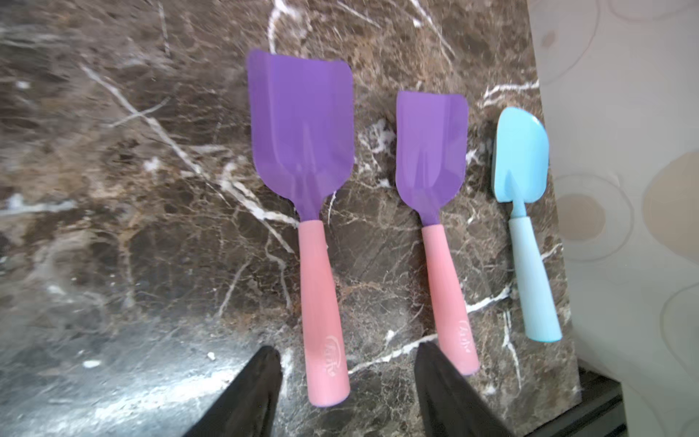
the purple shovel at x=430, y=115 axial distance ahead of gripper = 14 centimeters
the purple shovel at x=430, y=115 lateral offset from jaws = right: 6 centimeters
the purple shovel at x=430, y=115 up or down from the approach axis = up
